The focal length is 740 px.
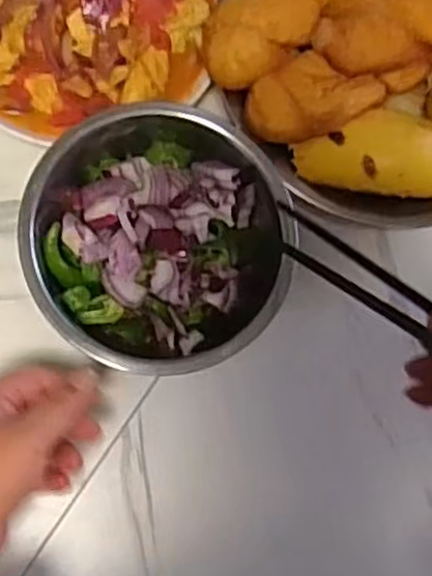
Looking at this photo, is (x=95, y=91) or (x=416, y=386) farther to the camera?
(x=95, y=91)

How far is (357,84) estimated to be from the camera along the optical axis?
0.484 meters

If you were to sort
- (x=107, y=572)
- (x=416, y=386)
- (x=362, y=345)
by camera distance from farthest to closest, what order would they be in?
(x=362, y=345) → (x=107, y=572) → (x=416, y=386)

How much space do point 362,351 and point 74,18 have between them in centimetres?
28.9

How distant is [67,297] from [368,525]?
0.849 feet

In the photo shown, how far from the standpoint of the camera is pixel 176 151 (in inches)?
19.46

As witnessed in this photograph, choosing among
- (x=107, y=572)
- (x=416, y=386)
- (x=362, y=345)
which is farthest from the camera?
(x=362, y=345)

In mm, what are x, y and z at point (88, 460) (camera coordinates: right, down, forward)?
(-85, 115, 481)

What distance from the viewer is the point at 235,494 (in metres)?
0.499

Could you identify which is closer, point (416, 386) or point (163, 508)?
point (416, 386)

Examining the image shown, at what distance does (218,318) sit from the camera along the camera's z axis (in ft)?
1.618

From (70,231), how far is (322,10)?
0.208 m

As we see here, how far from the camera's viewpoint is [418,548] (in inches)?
19.74

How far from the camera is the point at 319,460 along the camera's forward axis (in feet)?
1.678

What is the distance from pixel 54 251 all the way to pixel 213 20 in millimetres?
177

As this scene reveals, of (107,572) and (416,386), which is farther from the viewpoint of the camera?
(107,572)

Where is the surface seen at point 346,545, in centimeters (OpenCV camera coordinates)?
(9.1, 17.9, 49.9)

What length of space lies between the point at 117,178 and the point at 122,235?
0.129 ft

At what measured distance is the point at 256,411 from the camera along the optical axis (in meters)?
0.511

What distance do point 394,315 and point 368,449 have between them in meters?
0.172

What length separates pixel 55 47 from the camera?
1.602 feet

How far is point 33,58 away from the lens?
488 millimetres

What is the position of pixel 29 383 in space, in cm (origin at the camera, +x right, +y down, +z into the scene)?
(-10.8, 5.6, 42.5)
